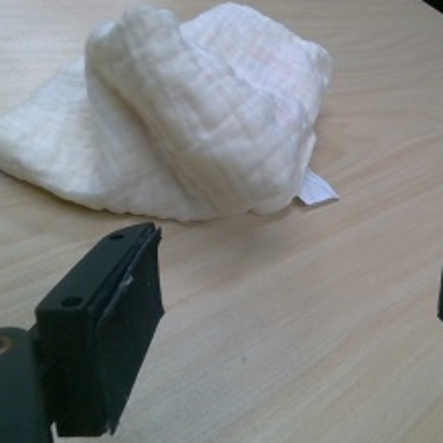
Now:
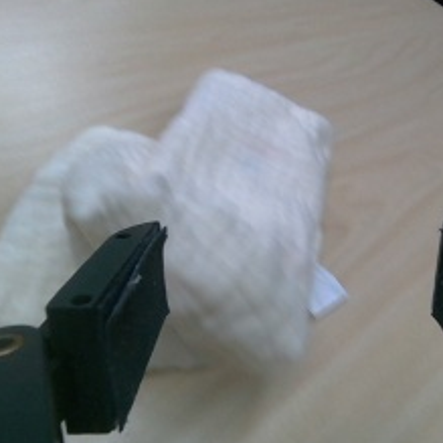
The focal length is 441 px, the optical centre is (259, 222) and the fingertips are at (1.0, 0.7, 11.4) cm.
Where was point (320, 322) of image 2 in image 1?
[310, 210]
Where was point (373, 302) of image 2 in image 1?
[362, 207]
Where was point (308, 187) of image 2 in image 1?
[306, 94]
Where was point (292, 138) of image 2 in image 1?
[293, 55]
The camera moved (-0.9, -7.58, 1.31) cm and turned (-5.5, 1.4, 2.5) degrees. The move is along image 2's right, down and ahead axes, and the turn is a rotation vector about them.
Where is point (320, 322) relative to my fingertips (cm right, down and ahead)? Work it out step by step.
Same point in image 1: (310, 210)
Lens distortion: small
Without the rotation = (310, 210) rotated by (5.5, -1.4, -2.5) degrees = (298, 165)
Disparity in y = 165 - 322 = -157 px
Pixels from centre = 165 - 222 = -57 px
Depth = (focal length * move down - pixels from centre * move ahead) / disparity = (441 * (-7.58) - (-57) * 1.31) / (-157) = (-3342.78 - (-74.67)) / (-157) = -3268.11 / (-157) = 20.8 cm
Right of the camera = (x - centre x) * depth / focal length = (320 - 259) * 20.8 / 441 = 2.9 cm
Down from the camera = (y - centre y) * depth / focal length = (322 - 222) * 20.8 / 441 = 4.7 cm
From the fingertips = (right, down, depth) - fingertips = (2.9, 4.7, 20.8) - (1.0, 0.7, 11.4) = (1.9, 4.0, 9.4) cm
Between the fingers? no
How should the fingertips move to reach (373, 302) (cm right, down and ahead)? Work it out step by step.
Same point in image 1: (362, 207)
Lens distortion: small
Without the rotation = (362, 207) rotated by (5.5, -1.4, -2.5) degrees = (350, 160)
Disparity in y = 160 - 302 = -142 px
Pixels from centre = 160 - 222 = -62 px
Depth = (focal length * move down - pixels from centre * move ahead) / disparity = (441 * (-7.58) - (-62) * 1.31) / (-142) = (-3342.78 - (-81.22)) / (-142) = -3261.56 / (-142) = 23.0 cm
Right of the camera = (x - centre x) * depth / focal length = (373 - 259) * 23.0 / 441 = 5.9 cm
Down from the camera = (y - centre y) * depth / focal length = (302 - 222) * 23.0 / 441 = 4.2 cm
From the fingertips = (right, down, depth) - fingertips = (5.9, 4.2, 23.0) - (1.0, 0.7, 11.4) = (4.9, 3.5, 11.6) cm
Between the fingers? no
